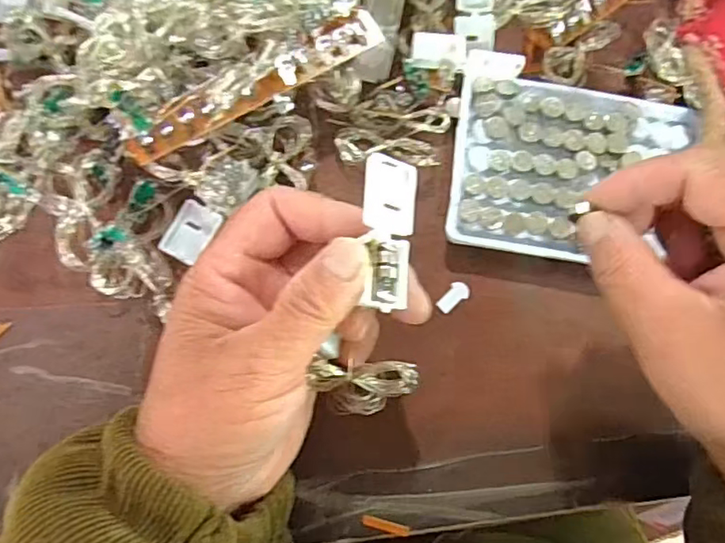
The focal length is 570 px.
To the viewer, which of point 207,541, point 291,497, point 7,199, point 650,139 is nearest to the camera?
point 207,541

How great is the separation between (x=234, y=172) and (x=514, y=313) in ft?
0.499

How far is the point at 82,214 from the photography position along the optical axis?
26.9 centimetres

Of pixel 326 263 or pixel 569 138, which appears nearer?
pixel 326 263

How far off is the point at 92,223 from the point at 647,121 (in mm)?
283

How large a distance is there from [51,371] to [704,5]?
1.260 feet

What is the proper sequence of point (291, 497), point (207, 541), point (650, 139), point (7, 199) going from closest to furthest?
point (207, 541) → point (291, 497) → point (7, 199) → point (650, 139)

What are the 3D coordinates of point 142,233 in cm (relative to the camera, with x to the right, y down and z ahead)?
(-10.3, -1.8, 27.5)

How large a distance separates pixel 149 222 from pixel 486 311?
168 mm

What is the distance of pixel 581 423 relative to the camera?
267 millimetres

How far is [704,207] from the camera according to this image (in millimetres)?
185

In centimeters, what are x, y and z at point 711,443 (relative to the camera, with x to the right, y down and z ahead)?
(12.1, 6.0, 18.9)

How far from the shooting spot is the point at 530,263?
0.940 feet

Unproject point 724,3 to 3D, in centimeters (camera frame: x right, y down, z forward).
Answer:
(19.6, -14.4, 30.5)

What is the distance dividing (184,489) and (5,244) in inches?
6.44

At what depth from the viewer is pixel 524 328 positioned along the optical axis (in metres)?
0.276

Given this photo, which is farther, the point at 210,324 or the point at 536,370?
the point at 536,370

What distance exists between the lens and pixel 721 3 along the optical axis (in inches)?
12.05

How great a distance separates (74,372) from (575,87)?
0.281 m

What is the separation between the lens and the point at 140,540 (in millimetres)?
180

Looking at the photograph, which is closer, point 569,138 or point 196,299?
point 196,299

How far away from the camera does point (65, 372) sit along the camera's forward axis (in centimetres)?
26.2

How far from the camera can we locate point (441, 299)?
0.276m
